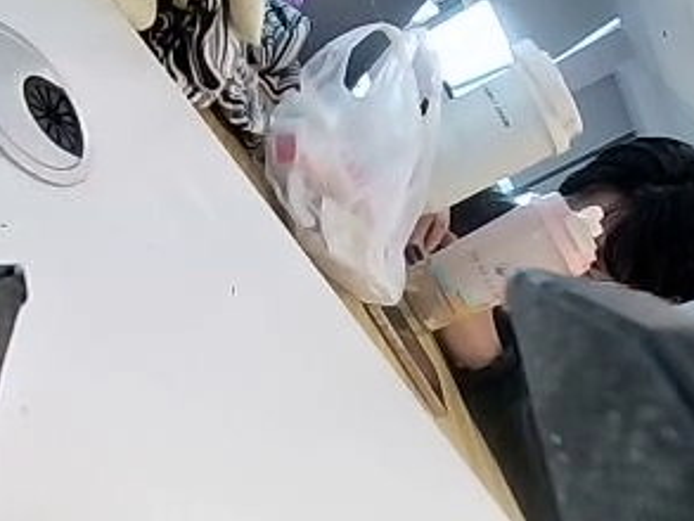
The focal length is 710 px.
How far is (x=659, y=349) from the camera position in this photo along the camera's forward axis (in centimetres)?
7.2

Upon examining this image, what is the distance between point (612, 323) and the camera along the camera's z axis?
7.8 centimetres

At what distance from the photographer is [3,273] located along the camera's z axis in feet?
0.284

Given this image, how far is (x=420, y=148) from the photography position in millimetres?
525

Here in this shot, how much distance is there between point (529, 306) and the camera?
97mm

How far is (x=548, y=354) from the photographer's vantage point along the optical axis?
92 mm

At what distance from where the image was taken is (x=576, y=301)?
0.086 metres

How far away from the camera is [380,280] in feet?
1.709

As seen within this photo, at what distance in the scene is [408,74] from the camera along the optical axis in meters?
0.517
